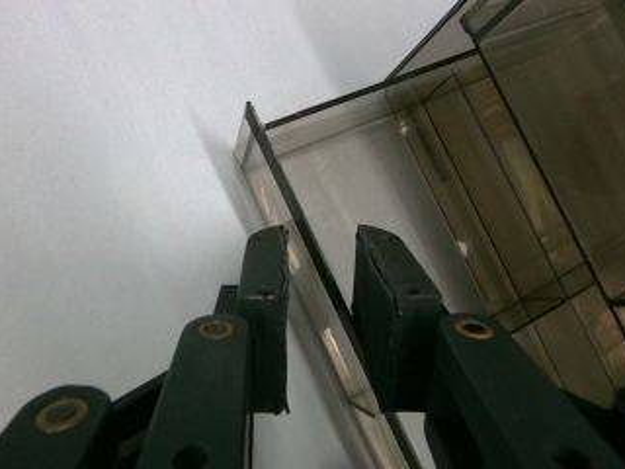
Q: How far into the scene is the spot at pixel (206, 206), counting from the camera? (in m)
A: That's 0.116 m.
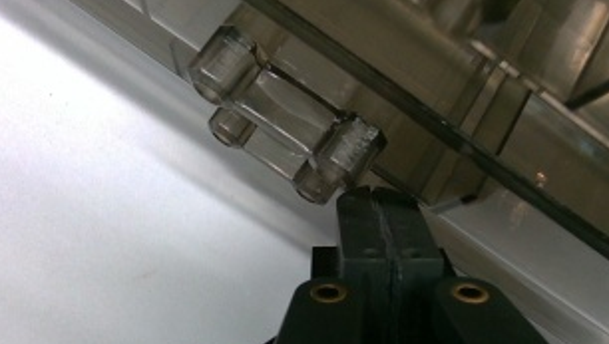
Q: How far into the scene is the spot at pixel (420, 195), counting from the camera? (in m)
A: That's 0.093 m.
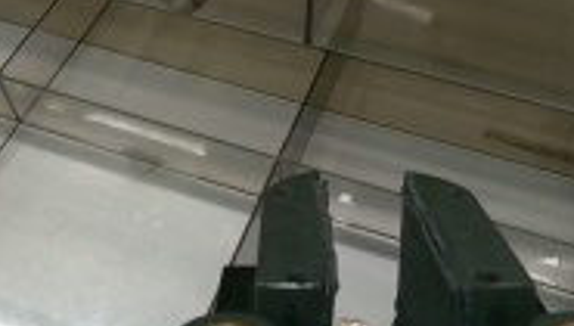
Q: How far into the scene is the spot at pixel (417, 57), counting from the camera? (in m)
A: That's 0.133 m.
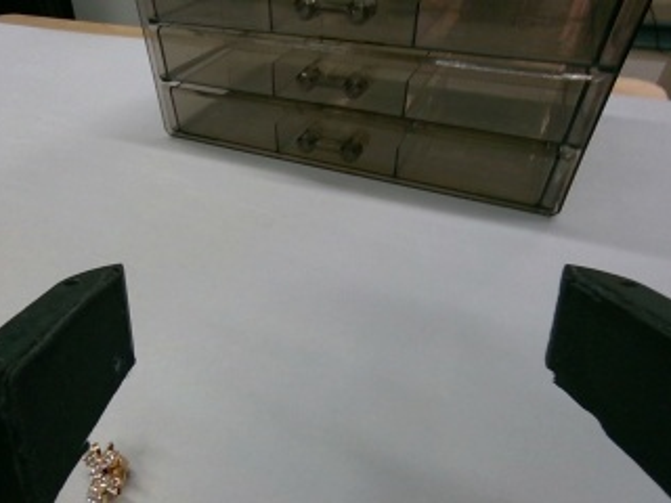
Q: How far into the scene is the spot at pixel (414, 107), counting from the camera? (in m)
A: That's 0.220 m.
